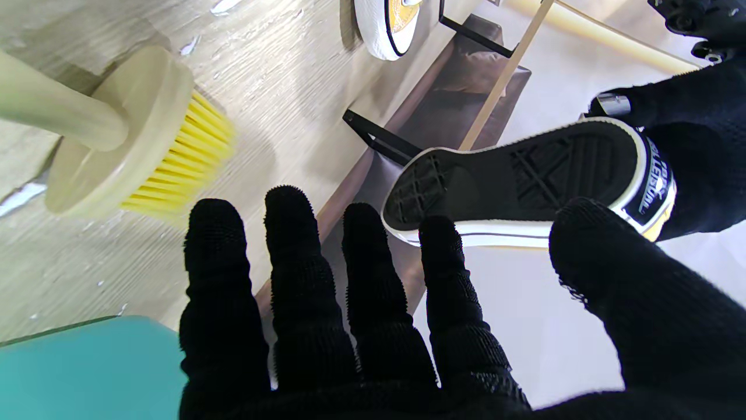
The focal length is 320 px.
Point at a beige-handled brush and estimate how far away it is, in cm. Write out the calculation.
Pixel: (146, 146)
Endpoints: (116, 69), (116, 208)
Apparent span = 208 - 69 = 139 px
Real span ≈ 6.3 cm
Distance from the camera = focal length · real span / apparent span = 320 · 6.3 / 139 = 14.5 cm
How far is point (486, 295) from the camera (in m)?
0.531
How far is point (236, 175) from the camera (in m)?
0.277
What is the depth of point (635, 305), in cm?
6.0
